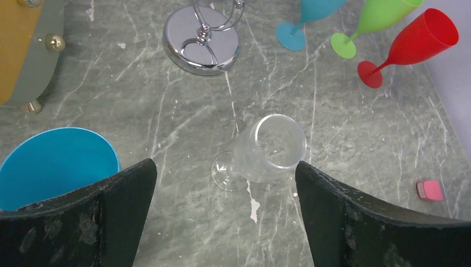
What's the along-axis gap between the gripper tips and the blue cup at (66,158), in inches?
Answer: approximately 1.7 in
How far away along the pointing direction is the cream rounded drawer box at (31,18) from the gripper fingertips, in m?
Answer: approximately 0.194 m
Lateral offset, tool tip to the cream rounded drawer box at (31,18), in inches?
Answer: 9.1 in to the left
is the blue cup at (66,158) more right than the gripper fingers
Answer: no
